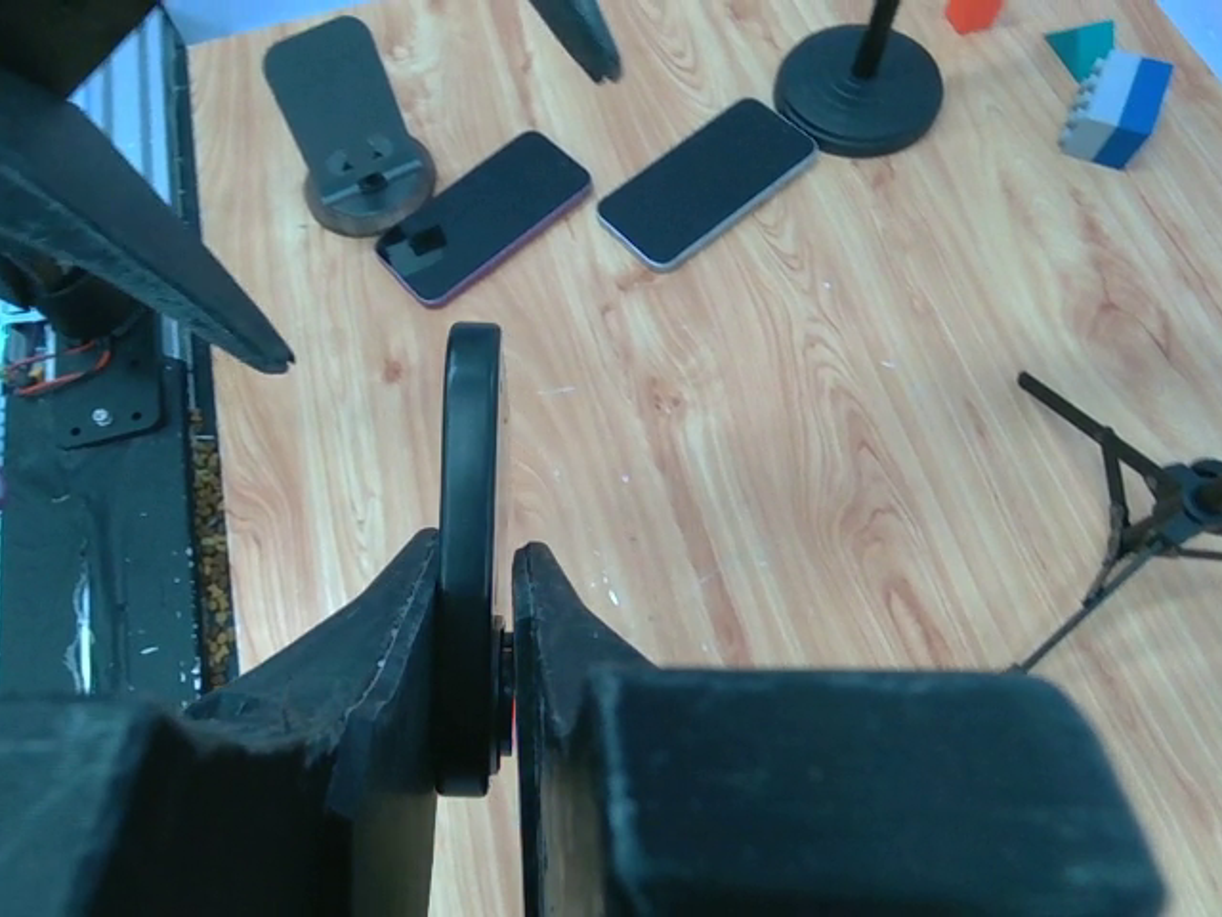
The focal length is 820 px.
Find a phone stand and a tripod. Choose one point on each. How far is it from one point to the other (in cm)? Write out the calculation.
Phone stand: at (369, 182), depth: about 54.7 cm
Tripod: at (1200, 491), depth: about 36.5 cm
Gap across the image: about 45.1 cm
Depth gap = 54.7 - 36.5 = 18.2 cm
Distance = sqrt(gap across the image^2 + depth gap^2) = sqrt(45.1^2 + 18.2^2) = 48.6 cm
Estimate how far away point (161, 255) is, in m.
0.158
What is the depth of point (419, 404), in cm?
51.1
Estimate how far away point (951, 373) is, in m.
0.486
